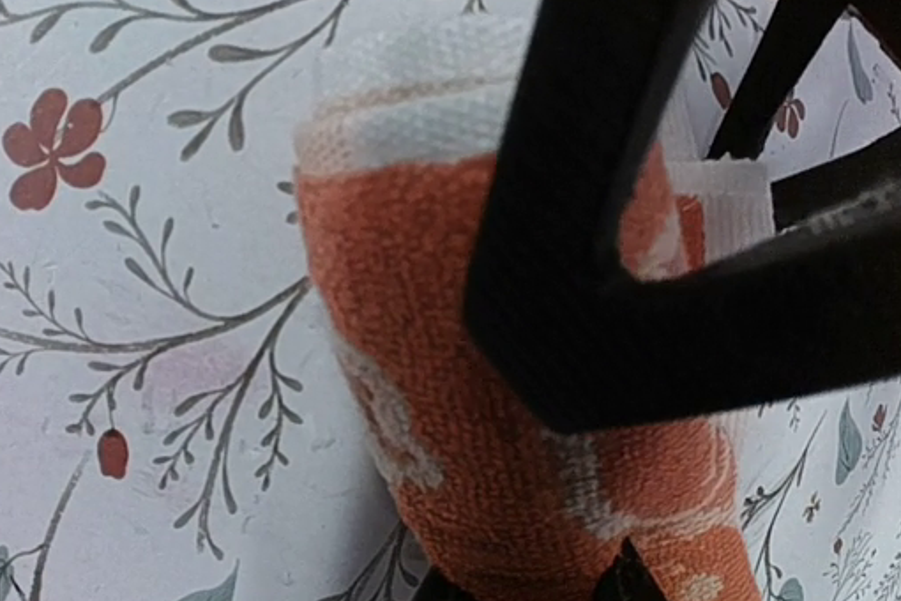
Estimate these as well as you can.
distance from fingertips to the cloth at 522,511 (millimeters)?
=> 36
